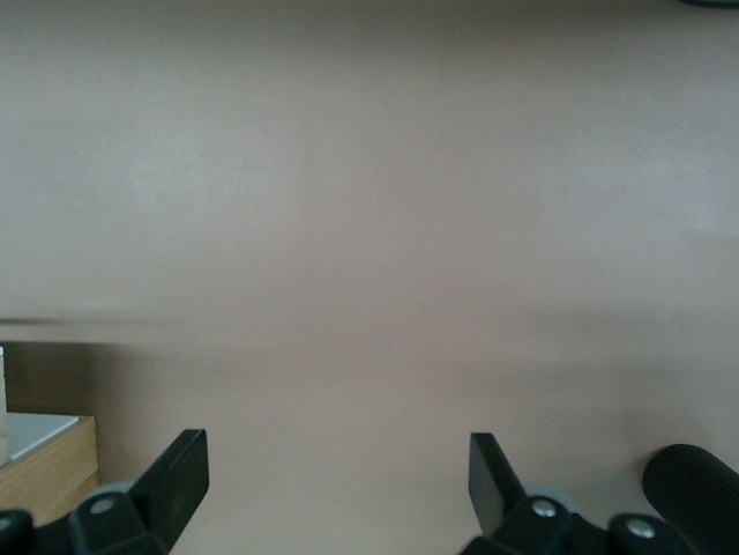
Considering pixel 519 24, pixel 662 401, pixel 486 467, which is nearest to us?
pixel 486 467

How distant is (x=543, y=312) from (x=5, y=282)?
66.9 cm

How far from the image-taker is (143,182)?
53.5 cm

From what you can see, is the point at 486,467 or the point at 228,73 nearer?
the point at 486,467

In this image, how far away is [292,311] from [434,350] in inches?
7.04

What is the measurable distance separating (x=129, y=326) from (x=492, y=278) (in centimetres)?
45.1

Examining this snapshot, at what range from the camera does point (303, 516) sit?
575 mm

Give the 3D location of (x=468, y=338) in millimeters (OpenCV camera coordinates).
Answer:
(115, 71, 537)

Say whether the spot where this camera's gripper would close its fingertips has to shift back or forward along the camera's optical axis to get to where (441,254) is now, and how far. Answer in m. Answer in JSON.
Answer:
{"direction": "forward", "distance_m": 0.364}

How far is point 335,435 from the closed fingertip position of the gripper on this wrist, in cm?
42.0

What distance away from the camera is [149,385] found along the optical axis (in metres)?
0.566

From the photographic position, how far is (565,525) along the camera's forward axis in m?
0.099

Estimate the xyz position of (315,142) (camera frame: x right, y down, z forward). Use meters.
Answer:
(-0.066, -0.159, 0.520)

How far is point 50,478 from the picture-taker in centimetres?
51.1

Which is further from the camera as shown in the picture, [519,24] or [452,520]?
[452,520]

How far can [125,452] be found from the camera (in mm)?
578

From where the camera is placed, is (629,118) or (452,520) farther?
(452,520)

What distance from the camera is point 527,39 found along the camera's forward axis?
49.5cm

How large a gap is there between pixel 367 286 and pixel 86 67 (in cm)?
42.1

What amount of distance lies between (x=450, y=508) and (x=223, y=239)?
17.26 inches

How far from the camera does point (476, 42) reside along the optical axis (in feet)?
1.634

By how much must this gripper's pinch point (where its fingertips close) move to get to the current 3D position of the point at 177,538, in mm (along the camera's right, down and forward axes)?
(-46, 15, -36)

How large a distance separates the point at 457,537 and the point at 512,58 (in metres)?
0.583

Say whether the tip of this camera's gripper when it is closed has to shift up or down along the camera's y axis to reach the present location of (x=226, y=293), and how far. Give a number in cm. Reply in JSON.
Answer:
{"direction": "up", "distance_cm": 4.3}

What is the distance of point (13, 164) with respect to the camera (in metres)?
0.541

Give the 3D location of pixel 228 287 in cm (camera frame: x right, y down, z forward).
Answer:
(-17.6, 1.0, 54.5)

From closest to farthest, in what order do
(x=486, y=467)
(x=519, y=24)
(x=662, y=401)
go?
(x=486, y=467)
(x=519, y=24)
(x=662, y=401)
